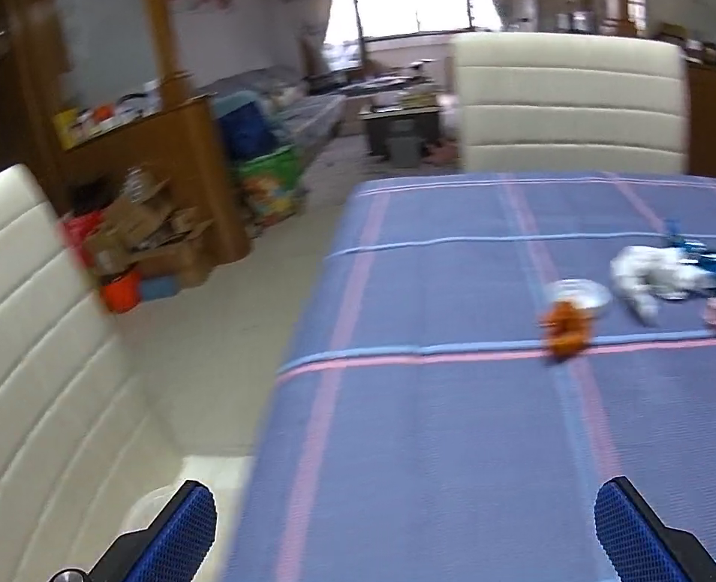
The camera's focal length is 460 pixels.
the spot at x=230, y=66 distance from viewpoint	164 inches.
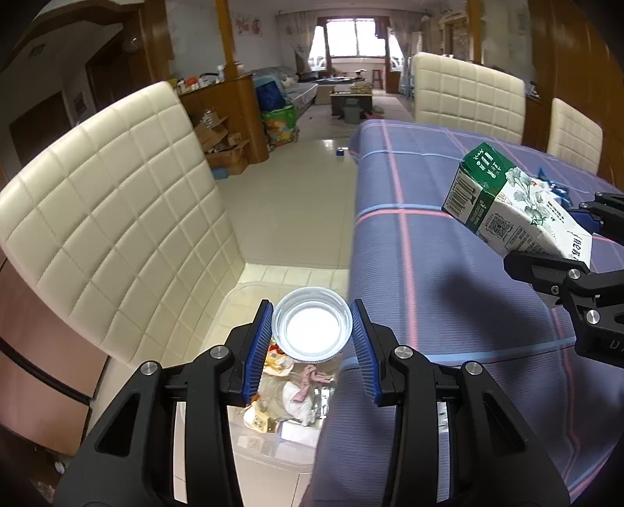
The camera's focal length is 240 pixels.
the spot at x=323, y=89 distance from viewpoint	148 inches.
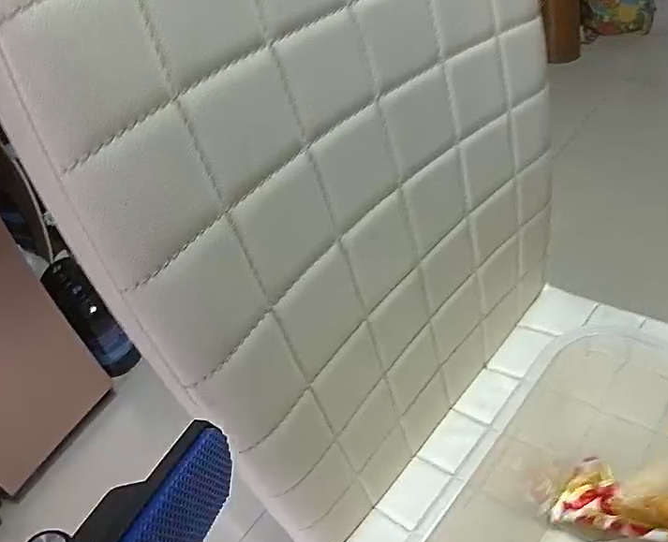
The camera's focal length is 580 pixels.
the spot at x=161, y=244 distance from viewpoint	10 inches.
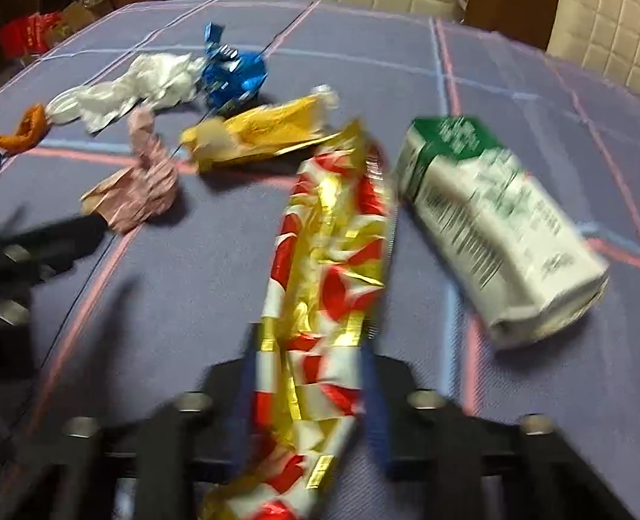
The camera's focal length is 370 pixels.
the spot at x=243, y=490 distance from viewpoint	3 inches.
